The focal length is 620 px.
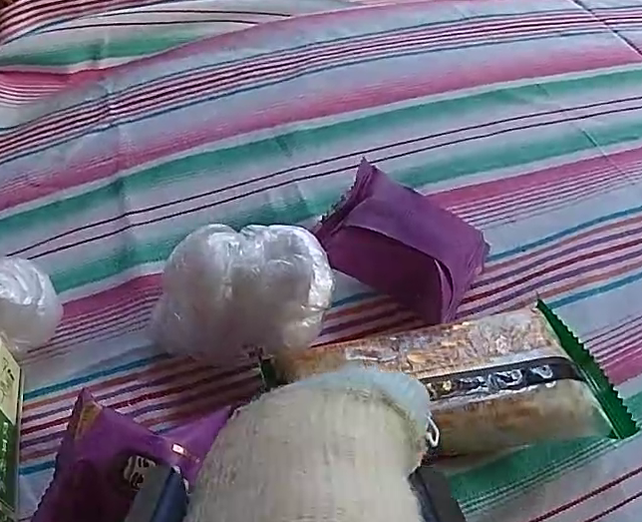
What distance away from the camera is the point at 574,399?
17.2cm

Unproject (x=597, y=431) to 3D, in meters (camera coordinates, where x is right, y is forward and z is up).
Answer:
(0.087, 0.173, -0.052)

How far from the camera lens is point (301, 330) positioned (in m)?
0.194

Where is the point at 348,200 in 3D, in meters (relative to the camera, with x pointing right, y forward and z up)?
(0.010, 0.227, 0.023)

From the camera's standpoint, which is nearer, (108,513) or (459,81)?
(108,513)

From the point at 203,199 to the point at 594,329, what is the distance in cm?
17.4

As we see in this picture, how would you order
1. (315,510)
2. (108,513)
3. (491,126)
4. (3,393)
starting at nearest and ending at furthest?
1. (315,510)
2. (108,513)
3. (3,393)
4. (491,126)

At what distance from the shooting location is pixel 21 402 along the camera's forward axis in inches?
7.88

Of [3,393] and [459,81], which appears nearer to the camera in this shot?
[3,393]

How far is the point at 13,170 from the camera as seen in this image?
0.959 ft

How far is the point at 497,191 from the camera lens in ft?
0.879

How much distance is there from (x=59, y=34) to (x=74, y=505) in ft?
0.930

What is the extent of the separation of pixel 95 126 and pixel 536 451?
26.6 cm

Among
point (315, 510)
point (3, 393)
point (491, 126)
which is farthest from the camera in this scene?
point (491, 126)

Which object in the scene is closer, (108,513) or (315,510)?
(315,510)

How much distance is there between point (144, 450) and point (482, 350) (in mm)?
107

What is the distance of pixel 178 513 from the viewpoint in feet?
0.324

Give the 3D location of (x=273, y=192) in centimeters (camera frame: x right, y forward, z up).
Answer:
(-2.1, 27.1, 3.1)

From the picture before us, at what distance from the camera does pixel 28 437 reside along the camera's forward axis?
0.640 ft

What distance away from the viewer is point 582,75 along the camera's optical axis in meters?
0.333

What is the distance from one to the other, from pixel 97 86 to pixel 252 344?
0.220 meters

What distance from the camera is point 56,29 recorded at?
1.074 feet

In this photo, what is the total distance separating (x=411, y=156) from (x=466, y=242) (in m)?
0.074
